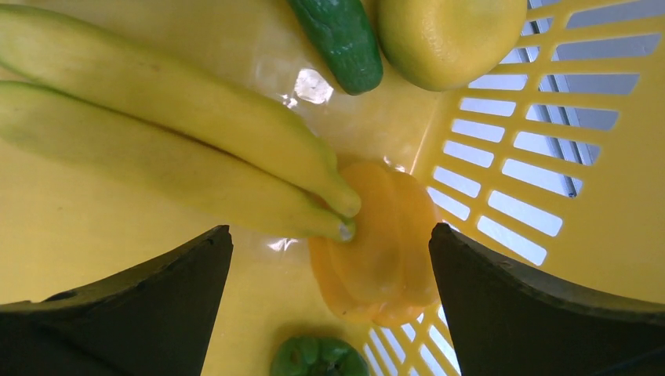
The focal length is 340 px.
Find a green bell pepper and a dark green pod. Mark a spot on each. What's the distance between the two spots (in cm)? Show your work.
Green bell pepper: pixel (317, 359), depth ≈ 23.6 cm
Dark green pod: pixel (341, 35), depth ≈ 16.4 cm
Gap across the image ≈ 19.6 cm
Depth gap = 23.6 - 16.4 = 7.2 cm
Straight-line distance = √(gap across the image² + depth gap²) = √(19.6² + 7.2²) = 20.9 cm
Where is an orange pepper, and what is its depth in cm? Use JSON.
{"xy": [384, 251], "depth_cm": 16.1}
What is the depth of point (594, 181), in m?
0.13
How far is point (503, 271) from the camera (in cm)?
8.8
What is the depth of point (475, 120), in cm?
19.7
